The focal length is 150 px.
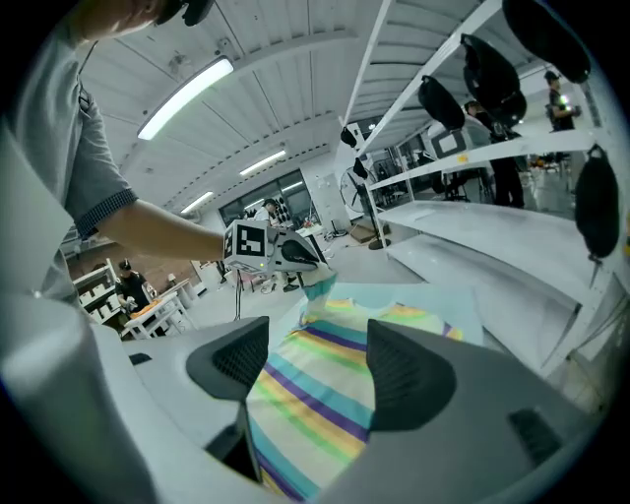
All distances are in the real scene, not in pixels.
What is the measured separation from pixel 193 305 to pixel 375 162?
697.8 centimetres

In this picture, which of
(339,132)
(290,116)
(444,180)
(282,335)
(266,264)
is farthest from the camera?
(339,132)

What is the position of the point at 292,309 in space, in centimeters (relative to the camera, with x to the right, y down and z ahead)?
(-10.4, 25.0, 59.1)

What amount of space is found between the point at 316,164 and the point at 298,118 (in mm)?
1961

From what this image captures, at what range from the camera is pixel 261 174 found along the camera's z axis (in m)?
4.232

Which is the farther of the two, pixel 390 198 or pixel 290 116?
pixel 390 198

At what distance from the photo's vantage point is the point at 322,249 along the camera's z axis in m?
3.651

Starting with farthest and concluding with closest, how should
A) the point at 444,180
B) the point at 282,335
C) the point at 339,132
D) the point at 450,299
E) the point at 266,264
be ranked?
1. the point at 339,132
2. the point at 444,180
3. the point at 282,335
4. the point at 450,299
5. the point at 266,264

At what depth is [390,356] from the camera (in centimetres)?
6.1

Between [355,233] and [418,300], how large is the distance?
3.187 m

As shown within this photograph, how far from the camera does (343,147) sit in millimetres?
4068

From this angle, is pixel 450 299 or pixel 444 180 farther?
pixel 444 180

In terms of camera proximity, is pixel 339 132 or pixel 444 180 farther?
pixel 339 132

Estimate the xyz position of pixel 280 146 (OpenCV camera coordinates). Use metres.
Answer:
(-0.916, -2.511, 3.134)

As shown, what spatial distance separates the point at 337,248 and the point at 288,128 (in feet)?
9.115

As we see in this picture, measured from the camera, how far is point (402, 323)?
33.5 cm

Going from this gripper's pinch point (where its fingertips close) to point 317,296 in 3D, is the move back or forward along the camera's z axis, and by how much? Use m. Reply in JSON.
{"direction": "forward", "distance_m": 0.236}

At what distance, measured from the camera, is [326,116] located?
2473 millimetres

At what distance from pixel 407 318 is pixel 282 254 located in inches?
13.95

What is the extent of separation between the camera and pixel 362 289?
0.543 m

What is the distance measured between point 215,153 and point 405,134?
3128 mm

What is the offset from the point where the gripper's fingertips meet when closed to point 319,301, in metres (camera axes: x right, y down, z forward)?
(0.011, 0.073, 0.241)

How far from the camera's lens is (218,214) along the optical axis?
4.489 metres

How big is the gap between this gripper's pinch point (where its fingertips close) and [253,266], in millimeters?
162

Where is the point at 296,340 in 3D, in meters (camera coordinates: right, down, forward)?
(-0.065, 0.278, 0.414)

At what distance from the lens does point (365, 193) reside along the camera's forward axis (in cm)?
224.3

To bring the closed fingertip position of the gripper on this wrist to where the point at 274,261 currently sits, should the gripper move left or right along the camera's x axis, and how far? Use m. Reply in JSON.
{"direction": "left", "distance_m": 0.080}
